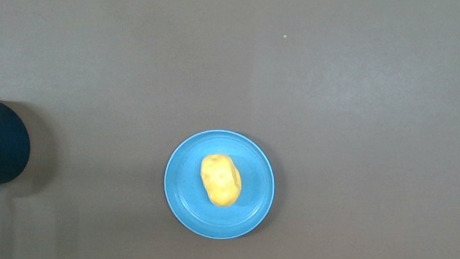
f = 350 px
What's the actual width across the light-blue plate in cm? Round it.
20

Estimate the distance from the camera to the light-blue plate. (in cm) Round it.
65

